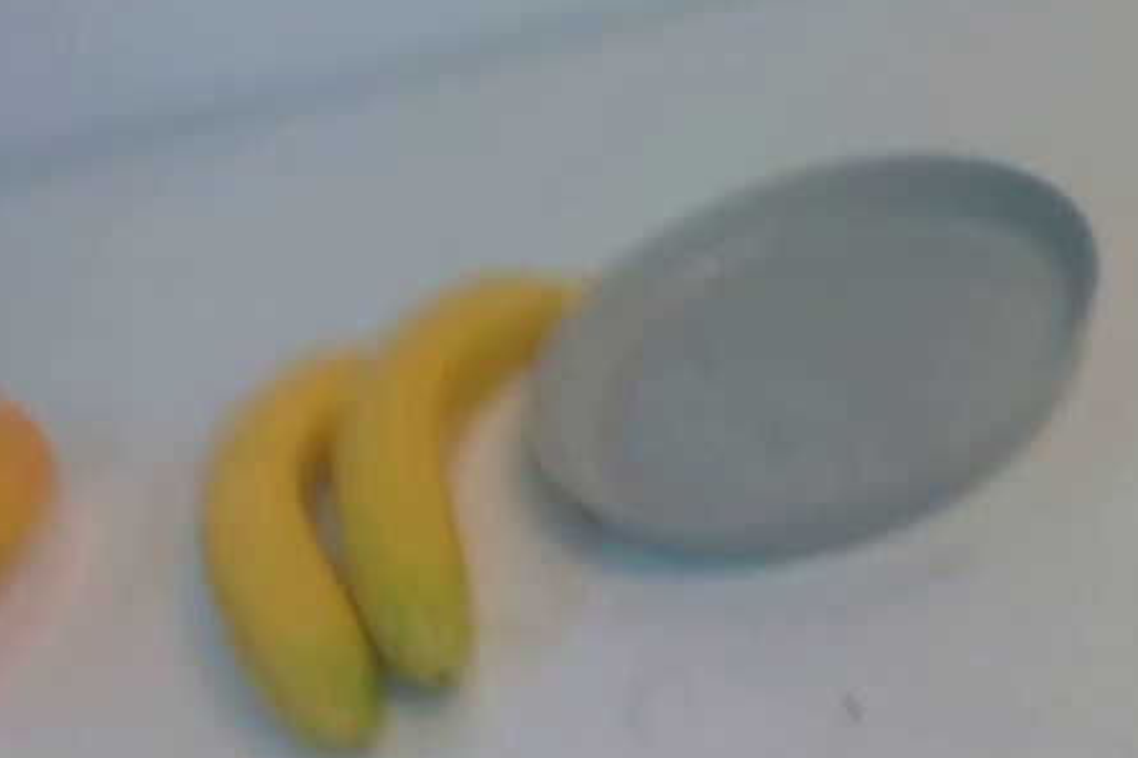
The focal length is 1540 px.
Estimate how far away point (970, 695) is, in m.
0.310
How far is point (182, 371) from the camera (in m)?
0.504
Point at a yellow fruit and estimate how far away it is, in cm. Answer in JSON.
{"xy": [414, 549], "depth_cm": 35.2}
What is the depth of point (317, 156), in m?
0.621
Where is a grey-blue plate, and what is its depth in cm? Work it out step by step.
Location: (835, 345)
Edge pixels: (537, 464), (1096, 254)
Span in the image = sqrt((1096 - 537)^2 + (464 - 254)^2) = 597 px
Actual span: about 15.5 cm
Distance = focal length * actual span / span in the image = 1540 * 15.5 / 597 = 40.0 cm
